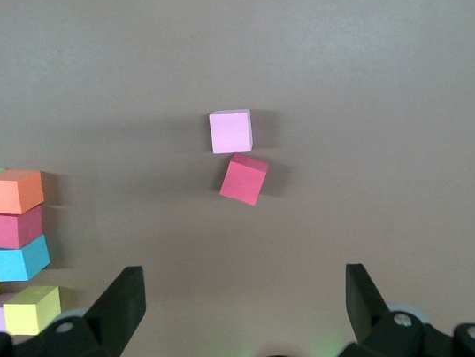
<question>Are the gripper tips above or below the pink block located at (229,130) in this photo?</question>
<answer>Below.</answer>
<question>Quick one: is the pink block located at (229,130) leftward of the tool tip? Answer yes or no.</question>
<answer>Yes.</answer>
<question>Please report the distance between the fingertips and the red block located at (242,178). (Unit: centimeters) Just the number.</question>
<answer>38.5</answer>
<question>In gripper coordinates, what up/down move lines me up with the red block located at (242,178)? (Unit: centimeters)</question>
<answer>down 3.7</answer>
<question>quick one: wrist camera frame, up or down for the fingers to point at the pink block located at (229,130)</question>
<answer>up</answer>
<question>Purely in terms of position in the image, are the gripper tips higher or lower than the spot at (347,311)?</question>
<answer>Higher.</answer>
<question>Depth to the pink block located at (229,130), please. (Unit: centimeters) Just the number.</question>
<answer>52.5</answer>
